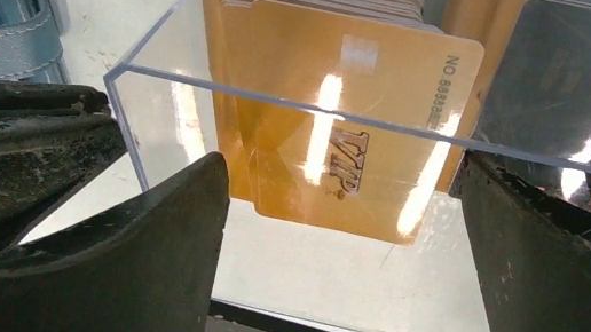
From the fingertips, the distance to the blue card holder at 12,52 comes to 4.4 inches.
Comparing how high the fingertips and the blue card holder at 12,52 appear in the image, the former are lower.
